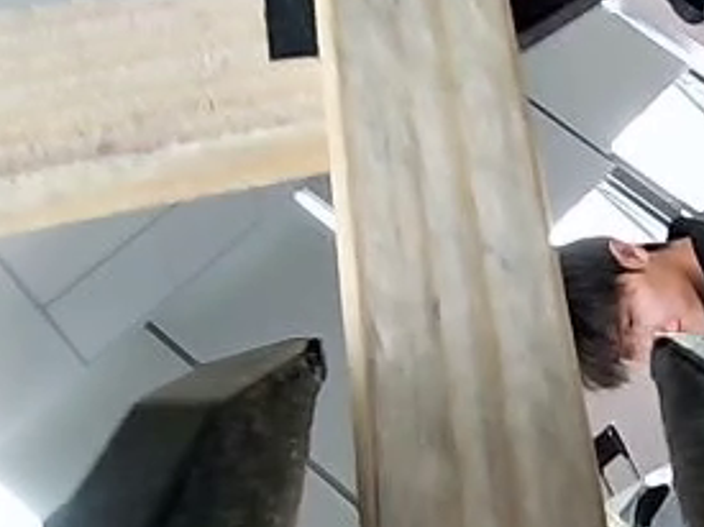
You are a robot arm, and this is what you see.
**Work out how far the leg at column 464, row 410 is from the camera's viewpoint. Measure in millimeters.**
85

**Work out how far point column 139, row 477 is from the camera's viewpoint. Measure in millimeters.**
70

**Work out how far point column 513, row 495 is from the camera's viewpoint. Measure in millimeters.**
80

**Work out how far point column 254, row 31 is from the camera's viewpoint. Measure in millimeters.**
127

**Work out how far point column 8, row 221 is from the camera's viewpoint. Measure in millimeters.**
129

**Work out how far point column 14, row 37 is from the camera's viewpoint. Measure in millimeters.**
134

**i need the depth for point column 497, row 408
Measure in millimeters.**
84

